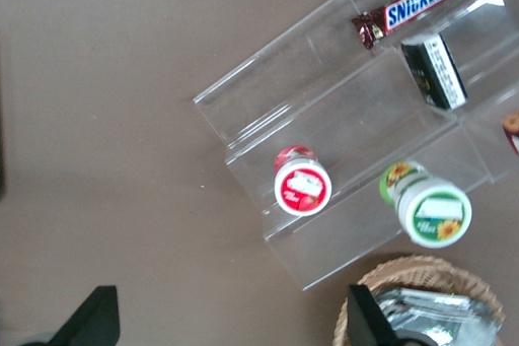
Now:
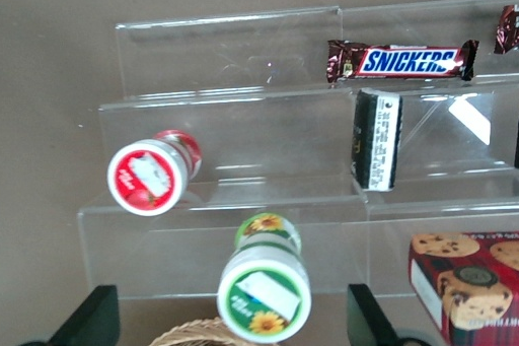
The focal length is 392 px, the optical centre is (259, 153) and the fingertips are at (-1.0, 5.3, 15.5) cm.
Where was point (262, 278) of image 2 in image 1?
[430, 202]
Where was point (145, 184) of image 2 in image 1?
[305, 192]
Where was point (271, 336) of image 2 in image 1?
[454, 236]
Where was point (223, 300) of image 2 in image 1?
[412, 230]
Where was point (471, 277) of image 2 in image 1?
out of view
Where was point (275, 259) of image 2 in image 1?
[428, 187]
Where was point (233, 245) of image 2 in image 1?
[382, 198]
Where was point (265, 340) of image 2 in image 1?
[450, 241]
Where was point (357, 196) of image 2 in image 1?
[445, 118]
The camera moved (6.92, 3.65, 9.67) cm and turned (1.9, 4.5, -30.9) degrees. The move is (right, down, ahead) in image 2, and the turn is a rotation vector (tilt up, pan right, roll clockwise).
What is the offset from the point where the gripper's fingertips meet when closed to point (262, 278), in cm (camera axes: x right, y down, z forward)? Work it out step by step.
Same point in image 1: (430, 202)
Lens distortion: small
Corrected for the turn = (430, 202) rotated by (-1.9, -4.5, 30.9) degrees = (346, 285)
Disparity in x = 346 - 262 = 84 px
Pixels from centre = 346 - 259 = 87 px
Depth = (focal length * move right - pixels from centre * move ahead) / disparity = (392 * 6.92 - 87 * 9.67) / 84 = (2712.64 - 841.29) / 84 = 1871.35 / 84 = 22.3 cm
Right of the camera = (x - centre x) * depth / focal length = (262 - 259) * 22.3 / 392 = 0.2 cm
Down from the camera = (y - centre y) * depth / focal length = (278 - 153) * 22.3 / 392 = 7.1 cm
From the fingertips = (right, down, depth) - fingertips = (0.2, 7.1, 22.3) - (-1.0, 5.3, 15.5) = (1.2, 1.8, 6.8) cm
Is that point where the fingertips would close? no
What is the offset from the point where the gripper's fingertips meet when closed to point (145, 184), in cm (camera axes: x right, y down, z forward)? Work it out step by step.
Same point in image 1: (305, 192)
Lens distortion: small
Corrected for the turn = (305, 192) rotated by (-1.9, -4.5, 30.9) degrees = (246, 214)
Disparity in x = 246 - 145 = 101 px
Pixels from centre = 246 - 259 = -13 px
Depth = (focal length * move right - pixels from centre * move ahead) / disparity = (392 * 6.92 - (-13) * 9.67) / 101 = (2712.64 - (-125.71)) / 101 = 2838.35 / 101 = 28.1 cm
Right of the camera = (x - centre x) * depth / focal length = (145 - 259) * 28.1 / 392 = -8.2 cm
Down from the camera = (y - centre y) * depth / focal length = (184 - 153) * 28.1 / 392 = 2.2 cm
From the fingertips = (right, down, depth) - fingertips = (-8.2, 2.2, 28.1) - (-1.0, 5.3, 15.5) = (-7.2, -3.1, 12.6) cm
Is that point where the fingertips would close? no
